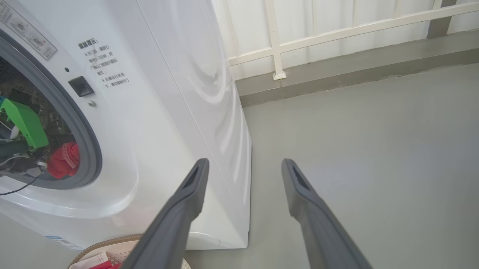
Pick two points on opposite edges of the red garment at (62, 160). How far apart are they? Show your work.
Real span ≈ 4.9 cm
Edges: (59, 147), (66, 174)
Apparent span = √((66 − 59)² + (174 − 147)²) = 28 px
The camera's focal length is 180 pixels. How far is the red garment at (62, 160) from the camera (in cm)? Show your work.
Depth = focal length × real span / apparent span = 180 × 4.9 / 28 = 31.5 cm
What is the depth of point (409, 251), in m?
0.347
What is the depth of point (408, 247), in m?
0.353
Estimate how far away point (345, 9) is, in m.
0.794
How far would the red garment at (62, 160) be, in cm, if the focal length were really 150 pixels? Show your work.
Depth = focal length × real span / apparent span = 150 × 4.9 / 28 = 26.2 cm
